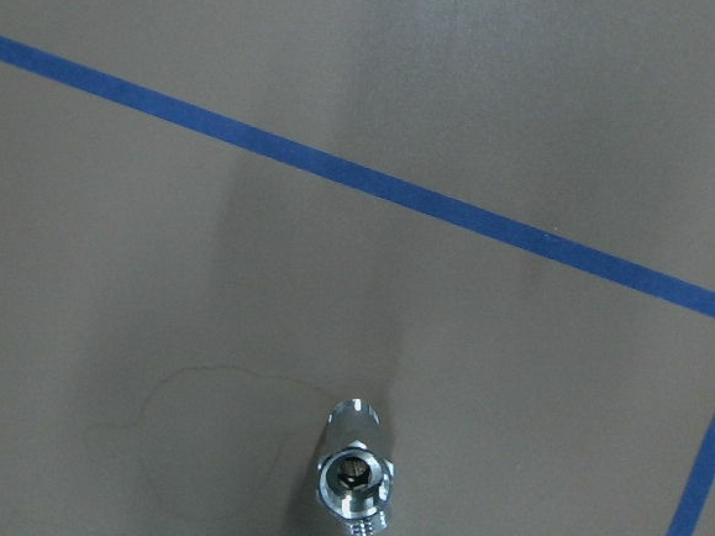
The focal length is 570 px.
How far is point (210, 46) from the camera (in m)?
0.24
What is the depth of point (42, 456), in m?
0.25
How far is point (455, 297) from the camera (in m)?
0.24
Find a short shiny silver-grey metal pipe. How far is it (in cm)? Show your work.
Pixel: (355, 467)
Endpoints: (317, 467), (393, 467)
Span in the image = 393 - 317 = 76 px
Physical span ≈ 2.5 cm
Depth = focal length · physical span / span in the image = 570 · 2.5 / 76 = 18.8 cm
